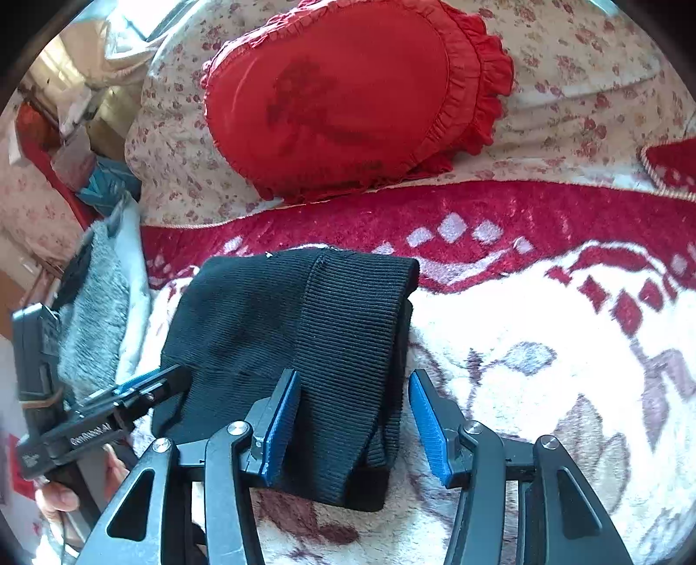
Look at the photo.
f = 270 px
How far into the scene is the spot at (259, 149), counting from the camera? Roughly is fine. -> about 30 cm
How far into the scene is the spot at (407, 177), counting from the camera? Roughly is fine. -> about 30 cm
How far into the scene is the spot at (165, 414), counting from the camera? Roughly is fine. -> about 16 cm
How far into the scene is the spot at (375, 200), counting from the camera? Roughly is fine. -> about 26 cm
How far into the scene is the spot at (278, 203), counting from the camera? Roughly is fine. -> about 42 cm
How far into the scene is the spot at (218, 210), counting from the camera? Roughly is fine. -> about 50 cm
